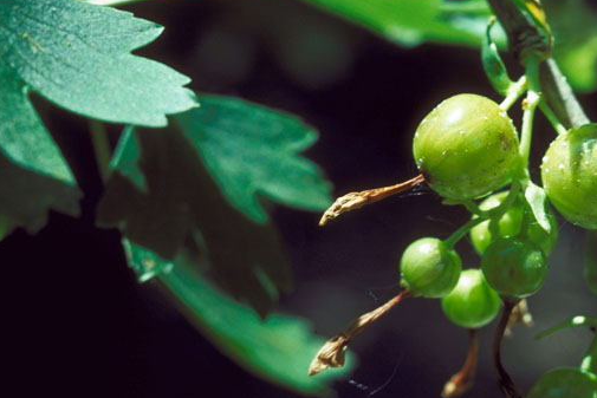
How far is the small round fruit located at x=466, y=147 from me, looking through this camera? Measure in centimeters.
8.7 cm
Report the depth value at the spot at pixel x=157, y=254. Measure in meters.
0.120 m
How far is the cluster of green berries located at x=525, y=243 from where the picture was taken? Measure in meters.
0.087 m
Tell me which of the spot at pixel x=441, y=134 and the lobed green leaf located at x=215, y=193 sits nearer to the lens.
the spot at pixel x=441, y=134
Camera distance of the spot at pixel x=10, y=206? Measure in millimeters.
113 mm
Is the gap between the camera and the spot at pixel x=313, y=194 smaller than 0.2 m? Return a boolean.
true
